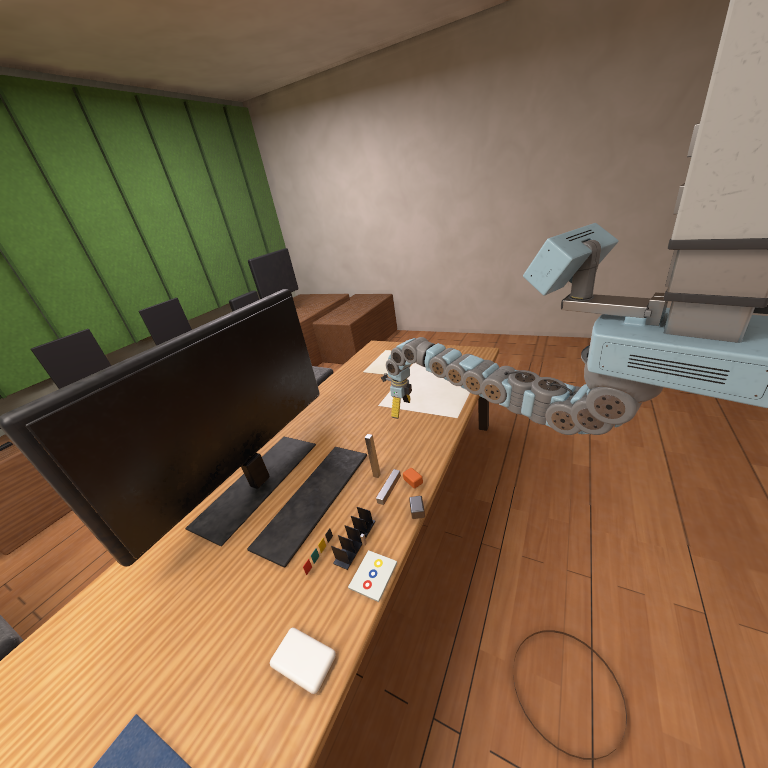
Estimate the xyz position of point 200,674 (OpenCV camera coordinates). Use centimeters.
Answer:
(-59.4, 94.1, 111.1)

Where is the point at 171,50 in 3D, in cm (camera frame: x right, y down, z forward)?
(-189.6, -297.6, 306.1)

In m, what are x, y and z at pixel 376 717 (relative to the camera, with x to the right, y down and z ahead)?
(-0.033, 1.482, 1.524)

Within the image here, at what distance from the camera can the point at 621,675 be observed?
1524 millimetres

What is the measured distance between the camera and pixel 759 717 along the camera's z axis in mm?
1356

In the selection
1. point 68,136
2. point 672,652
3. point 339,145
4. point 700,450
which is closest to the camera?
point 672,652

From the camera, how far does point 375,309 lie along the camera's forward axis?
487.2 cm

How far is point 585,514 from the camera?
2231 millimetres

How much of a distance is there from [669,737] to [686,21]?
4.808 meters

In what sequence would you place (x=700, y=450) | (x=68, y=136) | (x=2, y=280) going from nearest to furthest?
(x=700, y=450) → (x=2, y=280) → (x=68, y=136)

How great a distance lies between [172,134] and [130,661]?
4.948m

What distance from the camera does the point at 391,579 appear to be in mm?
1288

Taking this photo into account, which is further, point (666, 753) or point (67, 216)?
point (67, 216)

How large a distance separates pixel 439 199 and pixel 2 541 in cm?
532.8

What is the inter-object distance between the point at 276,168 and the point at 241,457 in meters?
5.025

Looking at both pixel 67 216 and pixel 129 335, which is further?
pixel 129 335

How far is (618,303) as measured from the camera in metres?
0.716

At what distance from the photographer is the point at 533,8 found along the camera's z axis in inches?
124.38

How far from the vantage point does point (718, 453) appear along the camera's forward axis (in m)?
2.495

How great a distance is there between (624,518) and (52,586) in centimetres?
384.0

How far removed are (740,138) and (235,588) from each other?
70.85 inches

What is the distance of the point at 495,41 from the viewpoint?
3381mm

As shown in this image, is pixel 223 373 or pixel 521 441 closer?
pixel 223 373
